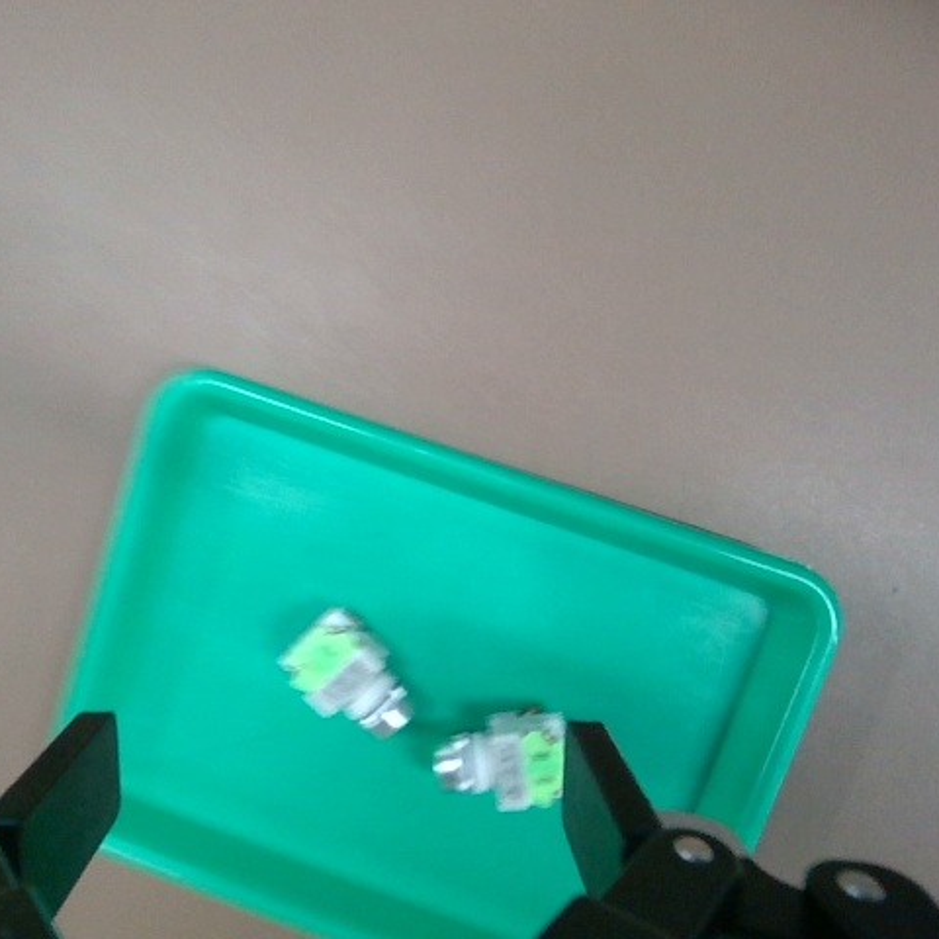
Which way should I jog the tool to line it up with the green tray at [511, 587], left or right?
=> right
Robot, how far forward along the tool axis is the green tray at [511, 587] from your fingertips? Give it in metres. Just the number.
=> 0.213
